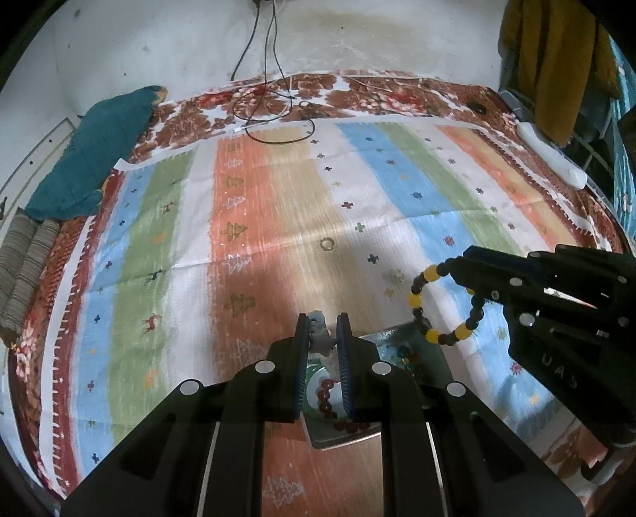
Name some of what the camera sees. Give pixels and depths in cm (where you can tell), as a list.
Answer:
- brown floral sheet (357, 93): 71.6 cm
- stained whitish wall (378, 35)
- teal pillow (95, 151)
- striped cloth (278, 207): 40.3 cm

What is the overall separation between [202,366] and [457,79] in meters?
1.42

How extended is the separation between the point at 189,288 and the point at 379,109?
0.76 metres

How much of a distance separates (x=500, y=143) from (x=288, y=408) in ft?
3.36

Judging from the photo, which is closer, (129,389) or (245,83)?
(129,389)

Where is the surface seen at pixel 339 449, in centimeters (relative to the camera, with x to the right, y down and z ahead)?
(1.8, 19.4, 19.9)

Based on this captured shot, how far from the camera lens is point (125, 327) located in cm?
26.5

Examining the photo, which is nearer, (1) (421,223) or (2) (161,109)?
(1) (421,223)

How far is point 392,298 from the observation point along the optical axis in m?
0.31

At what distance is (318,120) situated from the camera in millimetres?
612

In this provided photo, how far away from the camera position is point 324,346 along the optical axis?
11.3 centimetres

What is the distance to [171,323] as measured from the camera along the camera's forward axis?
27.5cm

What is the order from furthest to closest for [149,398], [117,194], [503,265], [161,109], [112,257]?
[161,109] > [117,194] > [112,257] > [149,398] > [503,265]

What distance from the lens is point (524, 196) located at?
1.536ft

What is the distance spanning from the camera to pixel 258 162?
0.48m

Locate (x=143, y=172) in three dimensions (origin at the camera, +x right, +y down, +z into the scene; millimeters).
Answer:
(-478, -241, 494)

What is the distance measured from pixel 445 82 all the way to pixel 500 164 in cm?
60.4

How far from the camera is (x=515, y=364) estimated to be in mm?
239
